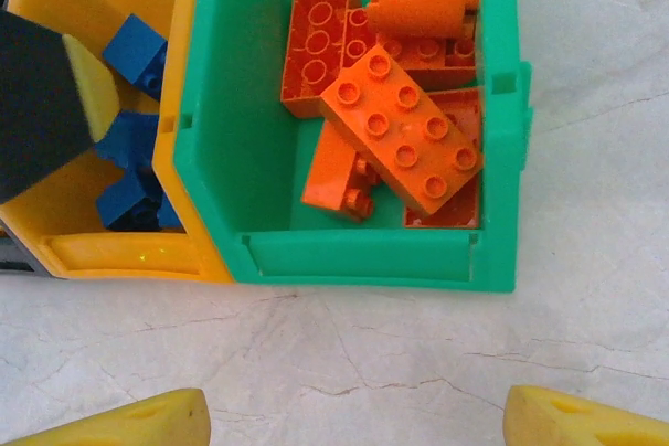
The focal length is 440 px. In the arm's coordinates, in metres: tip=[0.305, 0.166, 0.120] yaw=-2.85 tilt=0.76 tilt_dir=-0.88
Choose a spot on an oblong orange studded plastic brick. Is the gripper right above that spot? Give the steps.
Oblong orange studded plastic brick: at (381, 112)
Spot straight below the gripper: (437, 376)
Gap right in the picture ≈ -0.006 m
Gap up in the picture ≈ 0.100 m
Picture right, in the arm's axes = (cos(yaw), sin(yaw)) = (cos(-2.85), sin(-2.85)) = (-0.958, -0.287)
Picture up, in the arm's axes = (-sin(yaw), cos(yaw)) = (0.287, -0.958)
Move = gap right × picture right + gap up × picture up = -0.006 × (-0.958, -0.287) + 0.100 × (0.287, -0.958) = (0.034, -0.094) m
New position = tip + move = (0.305, 0.166) + (0.034, -0.094) = (0.339, 0.072) m
Length of the move = √(0.034² + (-0.094)²) = 0.100 m
Lined up (within 0.02 m)? 0.100 ≥ 0.02, so no
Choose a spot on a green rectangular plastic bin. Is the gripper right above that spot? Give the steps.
Green rectangular plastic bin: at (244, 154)
Spot straight below the gripper: (437, 376)
Gap right in the picture ≈ -0.069 m
Gap up in the picture ≈ 0.095 m
Picture right, in the arm's axes = (cos(yaw), sin(yaw)) = (cos(-2.85), sin(-2.85)) = (-0.958, -0.287)
Picture up, in the arm's axes = (-sin(yaw), cos(yaw)) = (0.287, -0.958)
Move = gap right × picture right + gap up × picture up = -0.069 × (-0.958, -0.287) + 0.095 × (0.287, -0.958) = (0.093, -0.071) m
New position = tip + move = (0.305, 0.166) + (0.093, -0.071) = (0.398, 0.095) m
Length of the move = √(0.093² + (-0.071)²) = 0.117 m
Lined up (within 0.02 m)? 0.117 ≥ 0.02, so no
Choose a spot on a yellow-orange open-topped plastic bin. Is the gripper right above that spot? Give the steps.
Yellow-orange open-topped plastic bin: at (52, 218)
Spot straight below the gripper: (437, 376)
Gap right in the picture ≈ -0.190 m
Gap up in the picture ≈ 0.081 m
Picture right, in the arm's axes = (cos(yaw), sin(yaw)) = (cos(-2.85), sin(-2.85)) = (-0.958, -0.287)
Picture up, in the arm's axes = (-sin(yaw), cos(yaw)) = (0.287, -0.958)
Move = gap right × picture right + gap up × picture up = -0.190 × (-0.958, -0.287) + 0.081 × (0.287, -0.958) = (0.205, -0.023) m
New position = tip + move = (0.305, 0.166) + (0.205, -0.023) = (0.510, 0.143) m
Length of the move = √(0.205² + (-0.023)²) = 0.206 m
Lined up (within 0.02 m)? 0.206 ≥ 0.02, so no
